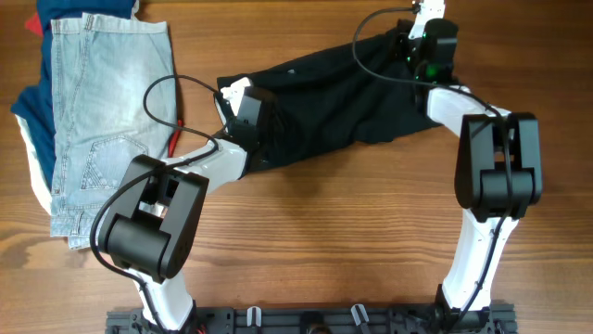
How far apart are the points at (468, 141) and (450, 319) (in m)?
0.305
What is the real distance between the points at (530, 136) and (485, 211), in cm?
11.1
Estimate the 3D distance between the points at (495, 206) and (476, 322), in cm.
23.7
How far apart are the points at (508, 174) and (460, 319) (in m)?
0.269
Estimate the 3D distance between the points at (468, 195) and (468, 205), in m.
0.014
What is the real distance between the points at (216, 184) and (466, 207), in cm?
34.6
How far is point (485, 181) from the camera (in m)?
0.543
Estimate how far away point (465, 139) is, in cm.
56.0
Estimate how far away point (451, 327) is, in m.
0.688
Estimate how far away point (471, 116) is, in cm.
56.1
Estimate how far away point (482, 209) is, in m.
0.555
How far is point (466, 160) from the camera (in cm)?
56.0
